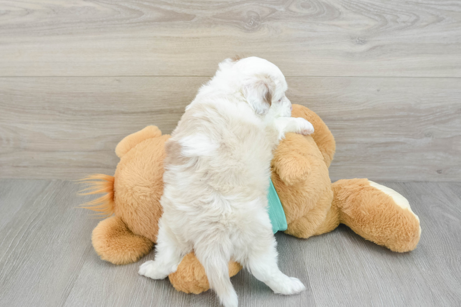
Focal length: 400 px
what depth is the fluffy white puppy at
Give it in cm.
Around 49.2 centimetres.
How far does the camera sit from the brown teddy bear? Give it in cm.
Roughly 57.1 centimetres from the viewpoint.
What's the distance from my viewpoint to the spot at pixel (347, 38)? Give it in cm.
About 67.8 centimetres.
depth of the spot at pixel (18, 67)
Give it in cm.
That's 72.3 centimetres.
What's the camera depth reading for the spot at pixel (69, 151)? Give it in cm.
Somewhere near 78.7 centimetres.
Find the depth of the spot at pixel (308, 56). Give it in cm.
Close to 69.1 centimetres.
